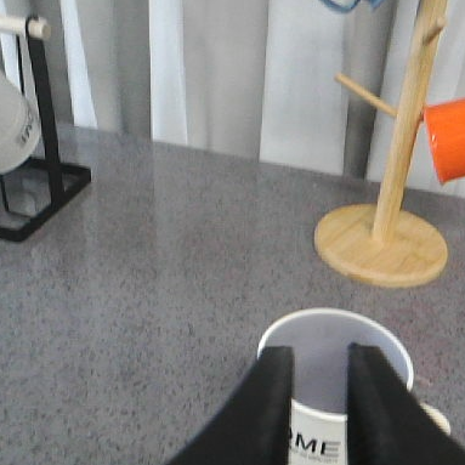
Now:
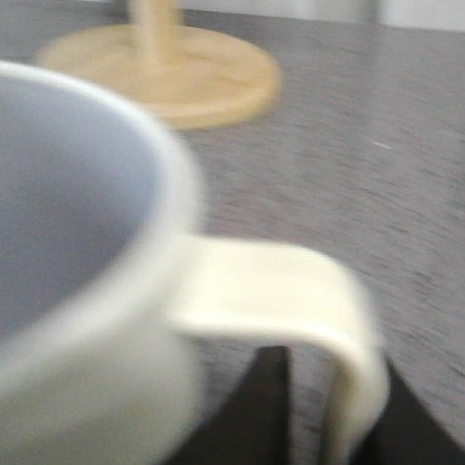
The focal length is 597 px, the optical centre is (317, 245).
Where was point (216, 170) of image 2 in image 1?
[411, 317]
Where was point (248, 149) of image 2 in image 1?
[428, 305]
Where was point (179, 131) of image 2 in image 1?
[391, 288]
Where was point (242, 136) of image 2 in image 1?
[425, 295]
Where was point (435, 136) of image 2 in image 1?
out of view
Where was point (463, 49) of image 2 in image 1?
out of view
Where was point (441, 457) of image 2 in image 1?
on the gripper
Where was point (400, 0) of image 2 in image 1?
out of view
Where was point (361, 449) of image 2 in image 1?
on the gripper
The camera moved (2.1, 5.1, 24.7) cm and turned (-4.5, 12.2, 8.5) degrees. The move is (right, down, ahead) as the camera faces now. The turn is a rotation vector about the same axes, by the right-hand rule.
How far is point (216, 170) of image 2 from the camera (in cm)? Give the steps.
Same point in image 1: (411, 317)
Lens distortion: small
With the camera's turn undone = (411, 317) rotated by (4.5, -12.2, -8.5) degrees = (289, 264)
Disparity in y = 264 − 170 = 94 px
Pixels from centre = 264 − 245 = 19 px
Depth = (focal length × move down − pixels from centre × move ahead) ÷ disparity = (597 × 5.1 − 19 × 24.7) ÷ 94 = (3044.7 − 469.3) ÷ 94 = 2575.4 ÷ 94 = 27.4 cm
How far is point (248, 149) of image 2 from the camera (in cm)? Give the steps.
Same point in image 1: (428, 305)
Lens distortion: small
With the camera's turn undone = (428, 305) rotated by (4.5, -12.2, -8.5) degrees = (304, 250)
Disparity in y = 250 − 149 = 101 px
Pixels from centre = 250 − 245 = 5 px
Depth = (focal length × move down − pixels from centre × move ahead) ÷ disparity = (597 × 5.1 − 5 × 24.7) ÷ 101 = (3044.7 − 123.5) ÷ 101 = 2921.2 ÷ 101 = 28.9 cm
